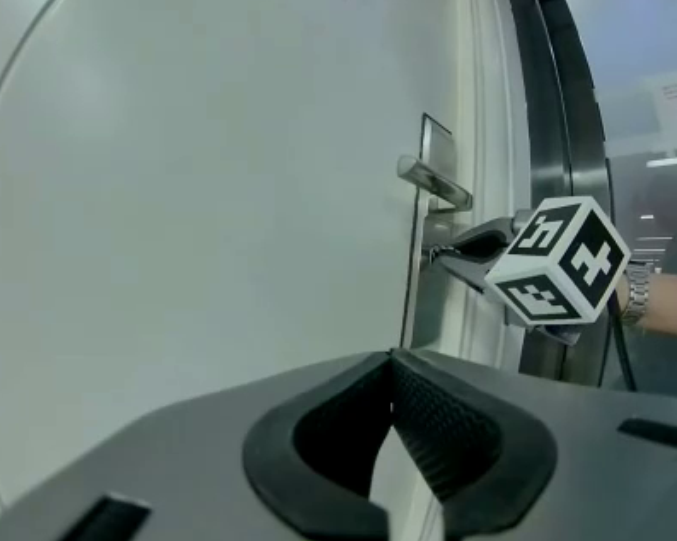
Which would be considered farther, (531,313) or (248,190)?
(248,190)

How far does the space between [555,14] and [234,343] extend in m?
1.238

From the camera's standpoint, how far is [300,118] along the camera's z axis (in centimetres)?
21.8

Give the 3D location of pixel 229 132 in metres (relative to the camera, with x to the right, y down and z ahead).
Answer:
(-0.093, -0.109, 0.189)

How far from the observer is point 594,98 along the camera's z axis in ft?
1.280

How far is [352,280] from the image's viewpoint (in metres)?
0.268

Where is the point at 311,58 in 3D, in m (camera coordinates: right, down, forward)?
(-0.036, -0.211, 0.211)

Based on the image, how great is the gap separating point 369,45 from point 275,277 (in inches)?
11.49

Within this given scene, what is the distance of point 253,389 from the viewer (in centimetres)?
8.2

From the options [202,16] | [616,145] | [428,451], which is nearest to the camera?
[428,451]

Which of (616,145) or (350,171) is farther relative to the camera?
(616,145)

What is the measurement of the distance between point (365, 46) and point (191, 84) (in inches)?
8.18

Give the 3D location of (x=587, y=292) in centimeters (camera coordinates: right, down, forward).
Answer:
(15.8, 2.1, 12.2)

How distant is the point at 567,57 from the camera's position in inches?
16.60

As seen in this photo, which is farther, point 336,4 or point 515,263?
point 336,4

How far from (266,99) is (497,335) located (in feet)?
1.383

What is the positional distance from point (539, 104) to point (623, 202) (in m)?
0.344

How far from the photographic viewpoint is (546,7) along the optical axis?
0.430m

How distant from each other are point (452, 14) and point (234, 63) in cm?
46.5

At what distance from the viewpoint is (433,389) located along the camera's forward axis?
0.080 meters

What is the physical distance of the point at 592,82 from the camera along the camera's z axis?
385 millimetres

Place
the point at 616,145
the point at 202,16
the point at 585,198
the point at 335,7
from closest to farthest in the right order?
the point at 585,198
the point at 202,16
the point at 335,7
the point at 616,145

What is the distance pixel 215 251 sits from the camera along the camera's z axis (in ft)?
0.654
